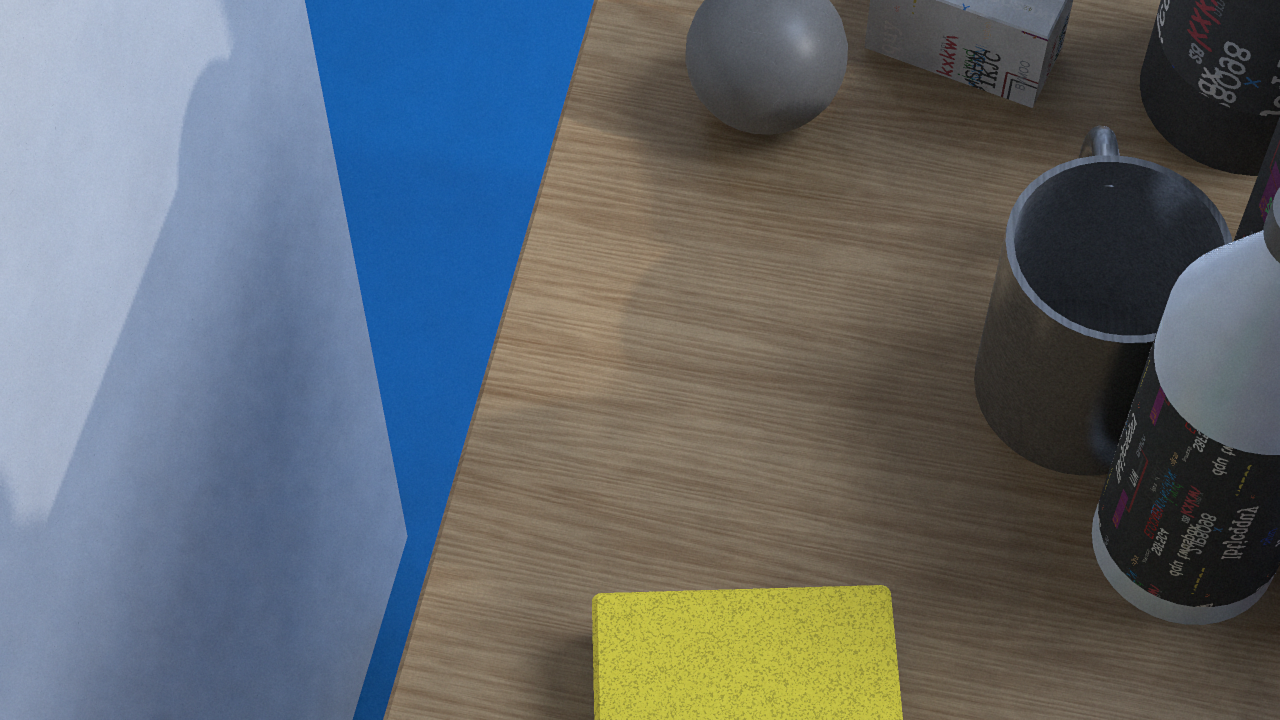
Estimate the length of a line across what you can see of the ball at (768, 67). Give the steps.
Physical size ≈ 6.4 cm
Edge pixels: (687, 67), (845, 67)
Size in the image = 845 - 687 = 158 px
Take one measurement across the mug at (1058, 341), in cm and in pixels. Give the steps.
Physical size ≈ 12.1 cm
Edge pixels: (1005, 442), (1155, 163)
Size in the image = sqrt((1155 - 1005)^2 + (442 - 163)^2) = 317 px
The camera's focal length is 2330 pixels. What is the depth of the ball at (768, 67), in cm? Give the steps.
Distance from the camera = focal length * physical size / size in the image = 2330 * 6.4 / 158 = 94.4 cm
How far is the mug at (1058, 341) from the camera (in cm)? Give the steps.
Distance from the camera = focal length * physical size / size in the image = 2330 * 12.1 / 317 = 88.9 cm
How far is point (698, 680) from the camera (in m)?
0.811
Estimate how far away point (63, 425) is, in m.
1.026
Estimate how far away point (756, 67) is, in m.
0.927
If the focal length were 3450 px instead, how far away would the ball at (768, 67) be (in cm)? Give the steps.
Distance from the camera = focal length * physical size / size in the image = 3450 * 6.4 / 158 = 139.7 cm
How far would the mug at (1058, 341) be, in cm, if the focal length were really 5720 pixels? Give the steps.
Distance from the camera = focal length * physical size / size in the image = 5720 * 12.1 / 317 = 218.3 cm
